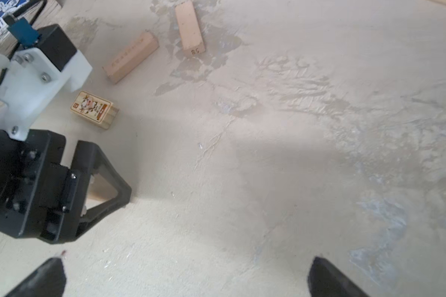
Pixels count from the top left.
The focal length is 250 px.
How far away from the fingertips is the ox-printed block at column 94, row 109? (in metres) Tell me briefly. 0.252m from the fingertips.
